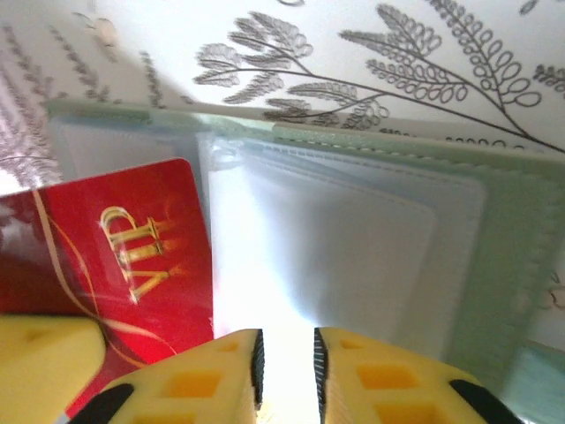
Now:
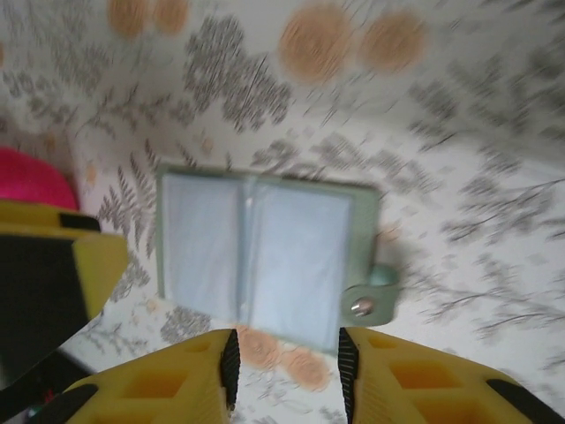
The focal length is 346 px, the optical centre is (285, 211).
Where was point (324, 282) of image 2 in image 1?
hidden
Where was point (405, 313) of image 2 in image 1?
out of view
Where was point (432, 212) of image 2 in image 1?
out of view
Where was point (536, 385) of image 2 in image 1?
out of view
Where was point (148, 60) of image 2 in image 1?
out of view
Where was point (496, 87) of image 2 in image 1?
out of view
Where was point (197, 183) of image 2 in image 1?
[106, 120]
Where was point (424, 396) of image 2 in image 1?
on the gripper
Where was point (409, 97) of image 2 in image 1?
out of view
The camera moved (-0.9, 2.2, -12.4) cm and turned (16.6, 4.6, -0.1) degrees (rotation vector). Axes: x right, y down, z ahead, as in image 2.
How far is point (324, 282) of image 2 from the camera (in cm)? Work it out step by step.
In image 1: hidden, so can't triangulate
Depth by eye ≈ 20.1 cm
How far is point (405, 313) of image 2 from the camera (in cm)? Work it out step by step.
In image 1: out of view, so can't triangulate
Depth by eye ≈ 19.0 cm
